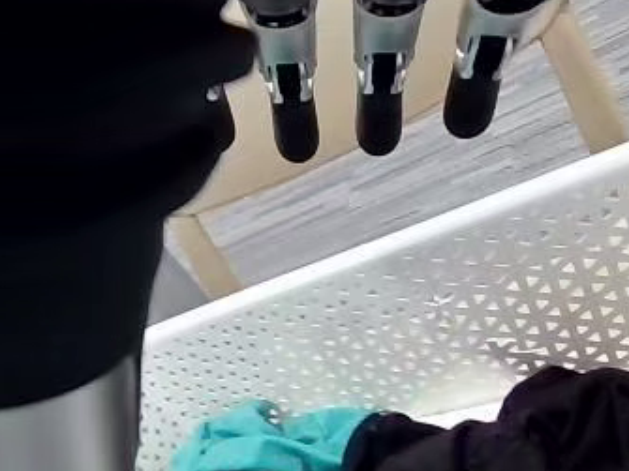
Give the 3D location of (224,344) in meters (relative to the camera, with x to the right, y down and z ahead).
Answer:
(-0.070, 0.084, 0.454)

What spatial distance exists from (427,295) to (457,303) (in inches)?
0.80

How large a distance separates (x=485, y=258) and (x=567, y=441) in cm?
12.0

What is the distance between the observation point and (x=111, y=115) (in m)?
0.055

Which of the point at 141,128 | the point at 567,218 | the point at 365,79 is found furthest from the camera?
the point at 567,218

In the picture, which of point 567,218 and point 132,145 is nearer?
point 132,145

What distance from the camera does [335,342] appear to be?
43.7cm

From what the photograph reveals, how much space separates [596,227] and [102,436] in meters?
0.347

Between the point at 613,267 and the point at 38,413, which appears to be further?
the point at 613,267

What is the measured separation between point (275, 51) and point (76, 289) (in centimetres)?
11.8

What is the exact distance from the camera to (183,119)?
2.41 inches

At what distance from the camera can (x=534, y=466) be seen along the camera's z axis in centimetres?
27.3

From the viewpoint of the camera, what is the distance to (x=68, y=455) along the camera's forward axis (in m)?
0.073

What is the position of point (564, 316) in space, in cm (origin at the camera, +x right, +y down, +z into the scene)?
(16.2, 5.2, 39.1)

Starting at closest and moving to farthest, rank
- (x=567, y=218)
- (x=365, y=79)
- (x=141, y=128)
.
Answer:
(x=141, y=128)
(x=365, y=79)
(x=567, y=218)

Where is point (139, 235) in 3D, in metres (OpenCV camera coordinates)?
(-0.019, 0.000, 0.065)

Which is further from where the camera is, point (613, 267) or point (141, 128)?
point (613, 267)

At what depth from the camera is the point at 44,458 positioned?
0.071 metres

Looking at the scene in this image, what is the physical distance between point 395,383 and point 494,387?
0.230 feet

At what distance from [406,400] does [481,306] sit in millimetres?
101

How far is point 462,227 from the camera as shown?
377 millimetres

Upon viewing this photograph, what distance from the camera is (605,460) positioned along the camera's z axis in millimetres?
301

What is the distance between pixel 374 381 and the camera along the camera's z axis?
0.447 m
